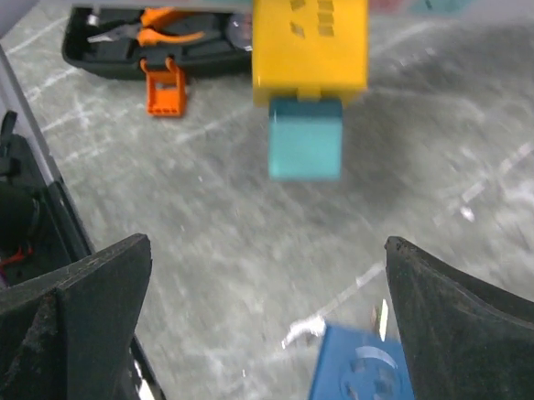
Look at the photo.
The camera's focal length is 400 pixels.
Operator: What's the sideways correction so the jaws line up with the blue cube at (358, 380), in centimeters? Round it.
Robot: My estimate is 4 cm right.
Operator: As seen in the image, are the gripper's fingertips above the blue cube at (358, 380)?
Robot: Yes.
